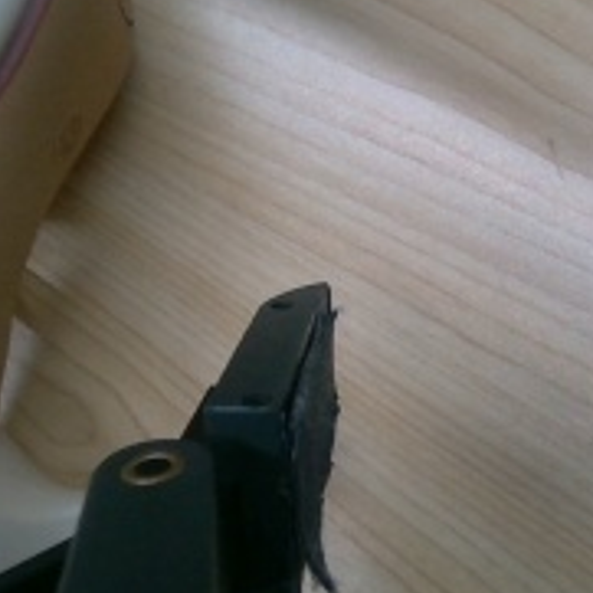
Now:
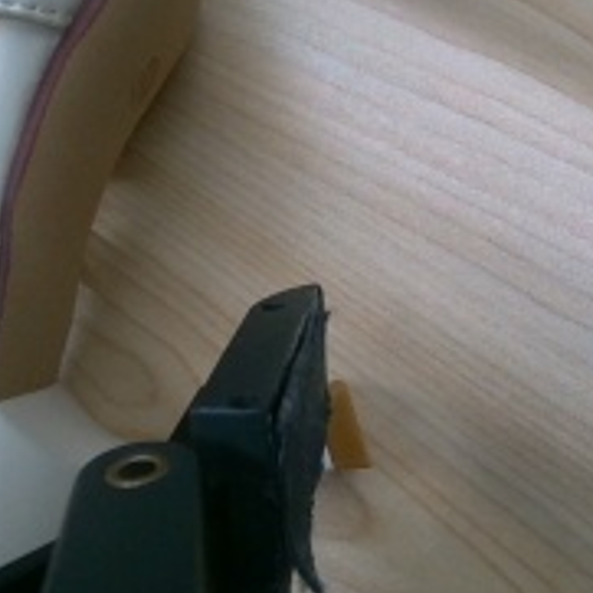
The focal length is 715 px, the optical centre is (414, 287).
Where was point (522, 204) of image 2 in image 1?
[450, 241]
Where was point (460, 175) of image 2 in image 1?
[390, 212]
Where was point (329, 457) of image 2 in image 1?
hidden
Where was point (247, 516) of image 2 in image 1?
on the gripper
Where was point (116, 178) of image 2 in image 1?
[52, 219]
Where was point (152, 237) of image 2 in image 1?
[91, 278]
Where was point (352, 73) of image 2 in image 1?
[286, 112]
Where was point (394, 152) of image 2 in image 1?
[326, 190]
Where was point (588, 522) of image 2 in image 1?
[510, 552]
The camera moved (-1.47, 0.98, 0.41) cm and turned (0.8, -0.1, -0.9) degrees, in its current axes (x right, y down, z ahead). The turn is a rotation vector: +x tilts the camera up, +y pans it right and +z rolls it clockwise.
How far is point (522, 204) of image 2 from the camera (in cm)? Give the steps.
In image 1: (450, 241)
Lens distortion: small
Corrected for the turn = (450, 241) rotated by (-0.8, 0.1, 0.9) degrees = (452, 252)
Parallax in x = 452 − 522 = -70 px
Pixels from centre = 452 − 414 = 38 px
Depth = (focal length × move right − pixels from centre × move ahead) ÷ parallax = (715 × (-1.47) − 38 × 0.41) ÷ (-70) = (-1051.05 − 15.58) ÷ (-70) = -1066.63 ÷ (-70) = 15.2 cm
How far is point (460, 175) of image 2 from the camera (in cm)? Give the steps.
In image 1: (390, 212)
Lens distortion: small
Corrected for the turn = (390, 212) rotated by (-0.8, 0.1, 0.9) degrees = (392, 222)
Parallax in x = 392 − 460 = -68 px
Pixels from centre = 392 − 414 = -22 px
Depth = (focal length × move right − pixels from centre × move ahead) ÷ parallax = (715 × (-1.47) − (-22) × 0.41) ÷ (-68) = (-1051.05 − (-9.02)) ÷ (-68) = -1042.03 ÷ (-68) = 15.3 cm
